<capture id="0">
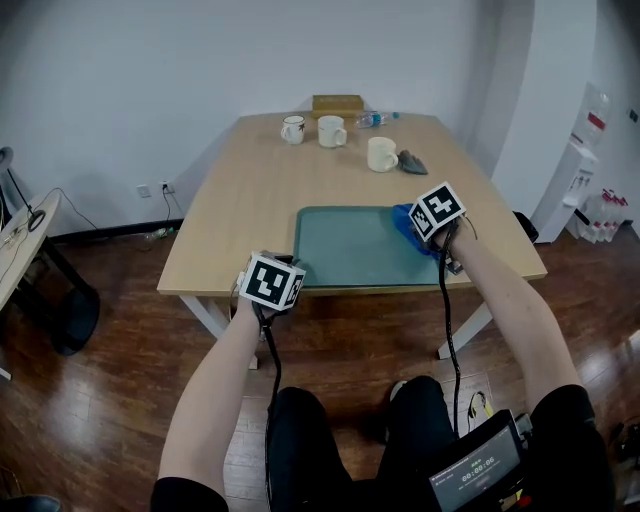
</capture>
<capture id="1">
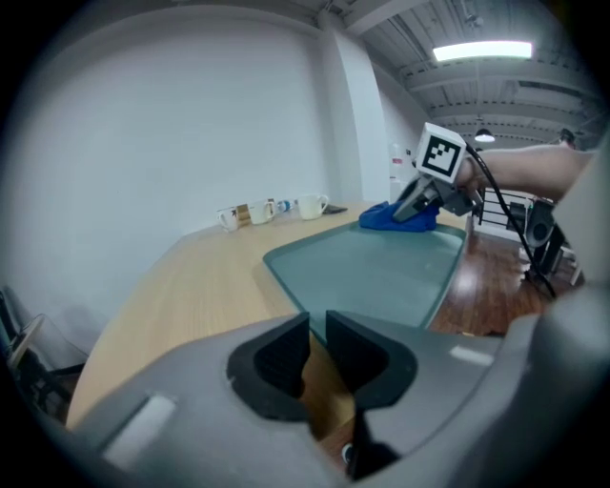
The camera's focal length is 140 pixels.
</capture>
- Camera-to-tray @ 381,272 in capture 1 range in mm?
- 173mm.
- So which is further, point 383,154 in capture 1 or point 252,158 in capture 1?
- Point 383,154 in capture 1.
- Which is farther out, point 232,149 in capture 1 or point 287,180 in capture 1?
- Point 287,180 in capture 1.
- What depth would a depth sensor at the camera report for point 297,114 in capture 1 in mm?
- 868mm.
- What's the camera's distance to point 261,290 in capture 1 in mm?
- 179mm.
